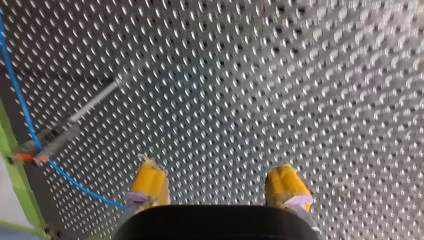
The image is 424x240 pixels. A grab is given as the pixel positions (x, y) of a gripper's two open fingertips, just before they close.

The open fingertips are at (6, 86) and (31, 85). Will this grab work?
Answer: Yes

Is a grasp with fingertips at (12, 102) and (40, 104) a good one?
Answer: Yes

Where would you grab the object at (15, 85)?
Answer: [[13, 93], [30, 91]]

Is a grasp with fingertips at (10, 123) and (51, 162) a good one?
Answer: Yes

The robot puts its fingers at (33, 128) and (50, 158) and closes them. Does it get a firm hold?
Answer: Yes

